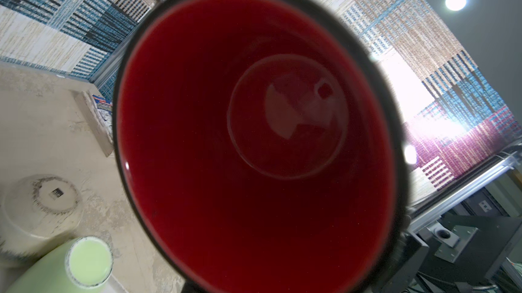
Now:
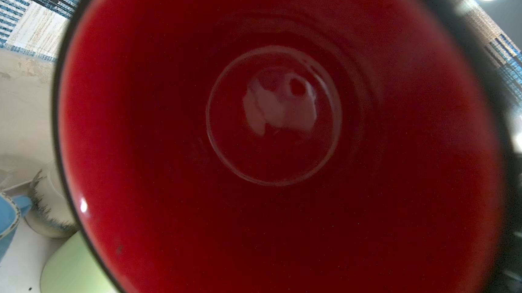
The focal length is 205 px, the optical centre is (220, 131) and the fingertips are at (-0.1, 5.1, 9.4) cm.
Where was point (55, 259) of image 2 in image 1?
[14, 289]
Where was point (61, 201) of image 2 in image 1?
[19, 231]
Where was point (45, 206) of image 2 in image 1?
out of view
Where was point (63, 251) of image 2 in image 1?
[25, 278]
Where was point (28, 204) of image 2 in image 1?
out of view
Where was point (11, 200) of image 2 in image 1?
out of view
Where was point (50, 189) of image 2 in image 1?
[4, 219]
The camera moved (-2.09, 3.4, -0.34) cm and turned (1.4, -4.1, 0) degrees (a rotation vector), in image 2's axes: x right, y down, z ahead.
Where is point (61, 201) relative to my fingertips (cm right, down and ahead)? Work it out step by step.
Match in image 1: (19, 231)
Lens distortion: small
With the camera's turn undone = (19, 231) rotated by (-1.4, 4.1, 0) degrees = (44, 231)
Shift in y = 231 - 201 = 30 px
Pixels from centre = 231 - 131 = 100 px
Depth = (focal length × move down - pixels from centre × move ahead) / shift = (205 × 3.4 - 100 × (-0.34)) / 30 = (697 - (-34)) / 30 = 731 / 30 = 24.4 cm
Right of the camera ≈ -18.9 cm
Down from the camera ≈ 7.9 cm
Offset = (right, down, depth) - fingertips = (-18.9, 7.9, 24.4) - (-0.1, 5.1, 9.4) = (-18.8, 2.8, 15.0) cm
Is that point where the fingertips would close? no
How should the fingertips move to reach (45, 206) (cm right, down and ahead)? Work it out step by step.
Match in image 1: out of view, so can't triangulate
Depth ≈ 24.7 cm
Right of the camera ≈ -21.1 cm
Down from the camera ≈ 8.5 cm
Offset = (right, down, depth) - fingertips = (-21.1, 8.5, 24.7) - (-0.1, 5.1, 9.4) = (-21.0, 3.4, 15.3) cm
Is that point where the fingertips would close? no
